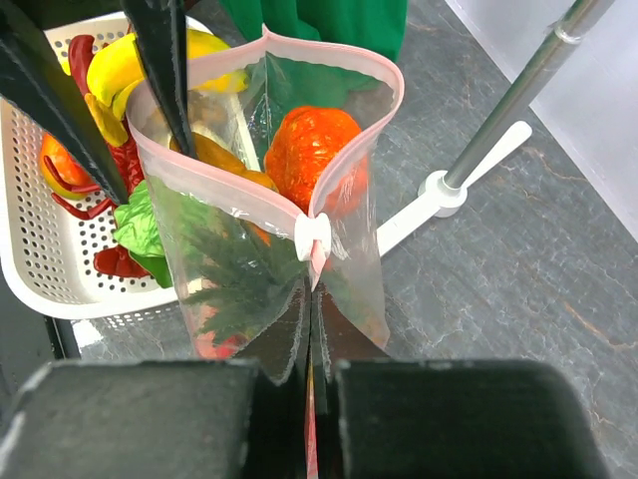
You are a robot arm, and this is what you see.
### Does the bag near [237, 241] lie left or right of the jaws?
Left, no doubt.

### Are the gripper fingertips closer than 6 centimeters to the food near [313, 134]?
Nope.

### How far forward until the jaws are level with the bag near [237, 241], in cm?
2.3 centimeters in the pointing direction.

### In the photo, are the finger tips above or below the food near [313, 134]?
In the photo, the finger tips are below the food near [313, 134].

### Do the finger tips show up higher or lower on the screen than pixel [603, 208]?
The finger tips are lower in the image.

